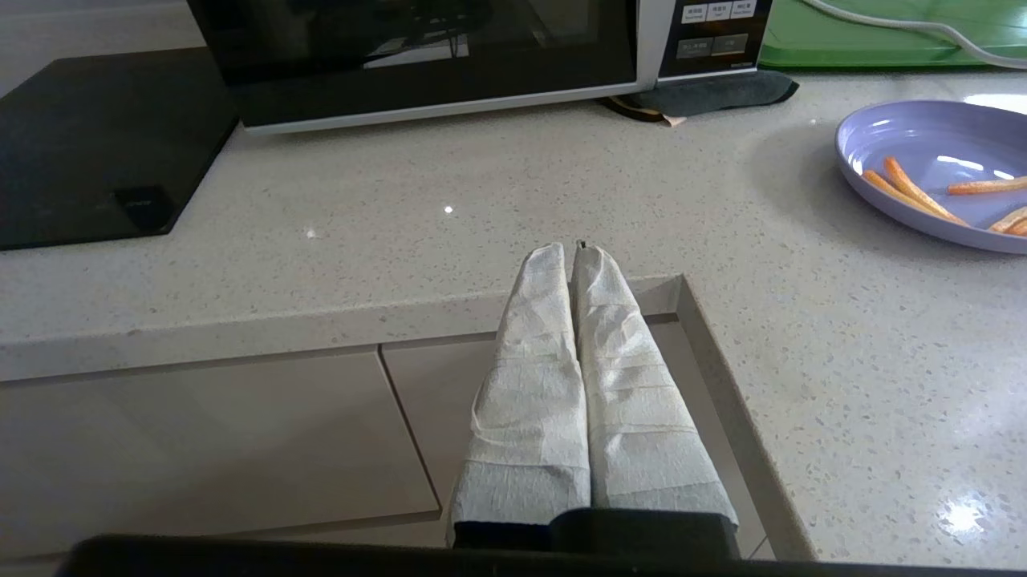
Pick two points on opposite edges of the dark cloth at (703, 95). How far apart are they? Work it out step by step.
Physical span ~ 18.0 cm
Edges: (626, 105), (799, 85)
Span in pixels = sqrt((799 - 626)**2 + (105 - 85)**2) = 174 px
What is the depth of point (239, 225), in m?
0.414
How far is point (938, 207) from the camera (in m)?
0.376
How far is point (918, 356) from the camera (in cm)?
29.6
